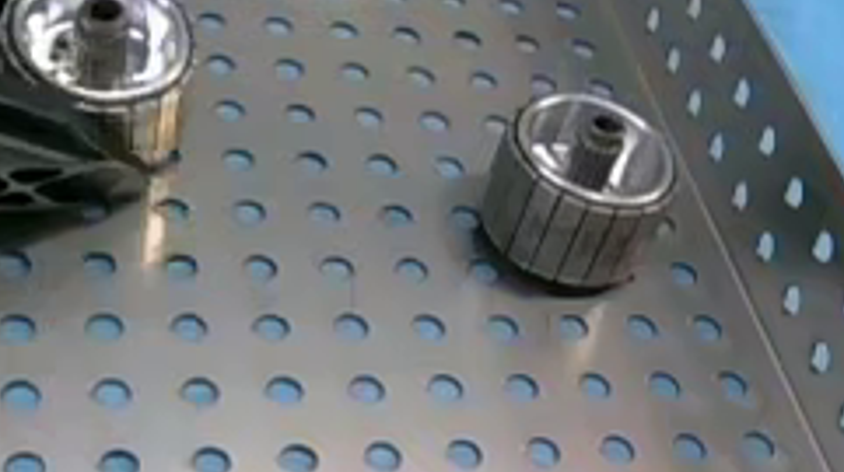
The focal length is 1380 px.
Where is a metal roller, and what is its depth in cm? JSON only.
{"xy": [579, 194], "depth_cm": 25.2}
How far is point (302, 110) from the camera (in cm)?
29.5
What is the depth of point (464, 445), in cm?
24.5
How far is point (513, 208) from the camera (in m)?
0.26
